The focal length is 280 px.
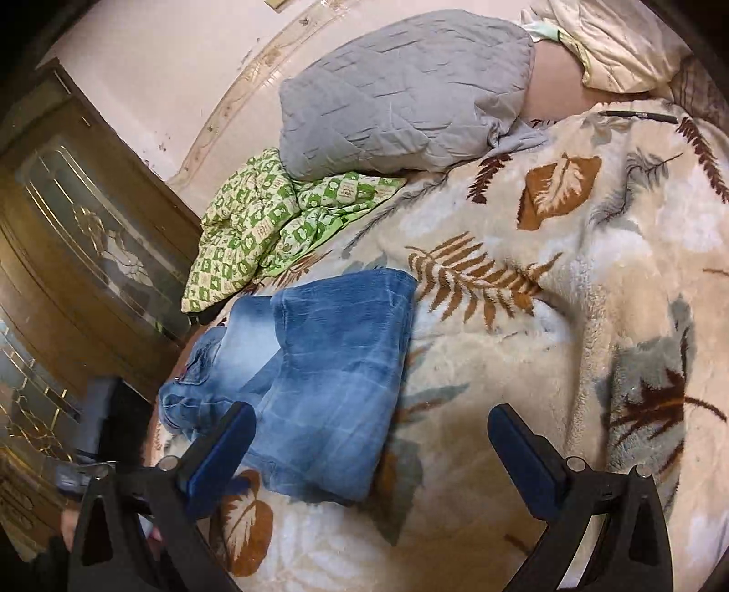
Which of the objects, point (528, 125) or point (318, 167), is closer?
point (528, 125)

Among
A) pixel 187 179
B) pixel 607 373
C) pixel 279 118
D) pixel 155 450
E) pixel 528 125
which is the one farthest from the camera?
pixel 187 179

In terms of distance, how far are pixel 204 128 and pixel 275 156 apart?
0.626 meters

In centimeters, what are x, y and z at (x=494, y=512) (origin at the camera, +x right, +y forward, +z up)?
(6.2, 10.5, -9.5)

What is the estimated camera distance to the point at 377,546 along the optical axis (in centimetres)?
12.5

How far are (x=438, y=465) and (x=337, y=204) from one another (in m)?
0.507

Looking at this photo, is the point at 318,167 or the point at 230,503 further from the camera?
the point at 318,167

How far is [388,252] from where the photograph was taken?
0.335 meters

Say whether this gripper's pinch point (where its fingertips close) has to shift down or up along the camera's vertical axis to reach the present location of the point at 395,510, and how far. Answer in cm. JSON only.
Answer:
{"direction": "down", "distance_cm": 7.5}

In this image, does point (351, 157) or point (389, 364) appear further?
point (351, 157)

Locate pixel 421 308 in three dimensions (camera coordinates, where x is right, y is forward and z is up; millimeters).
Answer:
(46, 241, 11)

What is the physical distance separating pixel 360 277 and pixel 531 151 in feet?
1.009

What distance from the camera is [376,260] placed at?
1.138 feet

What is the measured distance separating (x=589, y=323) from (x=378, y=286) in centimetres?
15.3

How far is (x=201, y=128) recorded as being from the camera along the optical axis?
2.638 ft

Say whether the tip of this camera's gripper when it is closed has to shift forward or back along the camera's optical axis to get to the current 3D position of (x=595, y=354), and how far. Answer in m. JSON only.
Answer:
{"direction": "back", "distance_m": 0.030}

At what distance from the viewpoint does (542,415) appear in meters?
0.124

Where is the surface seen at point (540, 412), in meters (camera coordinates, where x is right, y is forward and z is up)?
(0.093, 0.126, -0.050)

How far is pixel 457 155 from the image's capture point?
0.345 meters

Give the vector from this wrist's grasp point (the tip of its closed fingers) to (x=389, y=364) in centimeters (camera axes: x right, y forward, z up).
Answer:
(1.2, 5.2, 0.8)

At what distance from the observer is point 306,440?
166 mm

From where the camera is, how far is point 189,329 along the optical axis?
1.052m

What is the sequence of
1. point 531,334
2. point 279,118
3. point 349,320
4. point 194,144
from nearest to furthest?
1. point 531,334
2. point 349,320
3. point 279,118
4. point 194,144

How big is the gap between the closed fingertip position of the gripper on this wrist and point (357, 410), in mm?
42

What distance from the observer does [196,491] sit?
0.183 feet

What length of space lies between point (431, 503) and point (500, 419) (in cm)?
7.3

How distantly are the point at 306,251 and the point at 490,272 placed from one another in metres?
0.389
